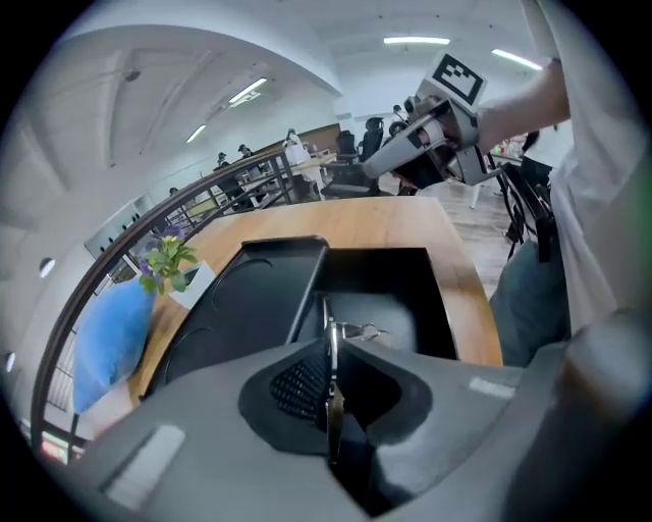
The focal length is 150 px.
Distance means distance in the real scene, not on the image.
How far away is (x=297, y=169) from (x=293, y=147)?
37.1 cm

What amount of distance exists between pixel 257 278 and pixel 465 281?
280 mm

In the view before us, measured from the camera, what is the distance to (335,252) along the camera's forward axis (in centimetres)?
19.3

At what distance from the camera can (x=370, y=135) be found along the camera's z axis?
1.365 metres

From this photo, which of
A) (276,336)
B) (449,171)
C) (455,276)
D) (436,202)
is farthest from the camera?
(436,202)

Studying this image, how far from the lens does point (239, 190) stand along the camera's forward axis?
208.8cm

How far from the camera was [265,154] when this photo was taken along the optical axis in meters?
1.106

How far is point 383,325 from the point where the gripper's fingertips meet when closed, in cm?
8.7

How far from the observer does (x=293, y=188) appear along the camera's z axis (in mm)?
1578

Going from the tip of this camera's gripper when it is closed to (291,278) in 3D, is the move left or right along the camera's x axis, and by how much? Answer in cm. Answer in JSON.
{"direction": "left", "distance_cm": 4.5}

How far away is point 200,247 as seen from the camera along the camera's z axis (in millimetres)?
492

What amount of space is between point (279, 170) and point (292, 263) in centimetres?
169.0

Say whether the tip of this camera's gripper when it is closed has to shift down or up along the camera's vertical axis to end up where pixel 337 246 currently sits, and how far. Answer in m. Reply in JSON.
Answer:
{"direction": "up", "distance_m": 0.085}

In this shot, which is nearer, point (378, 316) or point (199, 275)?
point (378, 316)

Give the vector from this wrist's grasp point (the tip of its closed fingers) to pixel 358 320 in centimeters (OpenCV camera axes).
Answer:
(3.0, 1.9, 7.2)

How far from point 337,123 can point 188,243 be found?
4.785 meters

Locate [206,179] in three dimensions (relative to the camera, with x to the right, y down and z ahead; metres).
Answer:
(-0.730, -0.496, 0.719)

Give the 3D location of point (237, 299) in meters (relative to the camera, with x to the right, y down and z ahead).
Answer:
(-0.097, 0.040, 0.150)

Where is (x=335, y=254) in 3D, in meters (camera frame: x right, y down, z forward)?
(0.010, -0.010, 0.195)

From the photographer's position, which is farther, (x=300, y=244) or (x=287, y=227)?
(x=287, y=227)

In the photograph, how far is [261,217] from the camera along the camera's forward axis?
53.3 cm

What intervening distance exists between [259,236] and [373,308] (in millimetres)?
371

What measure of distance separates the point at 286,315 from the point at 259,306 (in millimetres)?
33

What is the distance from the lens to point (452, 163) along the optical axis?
140 millimetres

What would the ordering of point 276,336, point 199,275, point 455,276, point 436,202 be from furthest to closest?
point 436,202 > point 199,275 > point 455,276 > point 276,336

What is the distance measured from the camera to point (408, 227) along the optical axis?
0.978ft
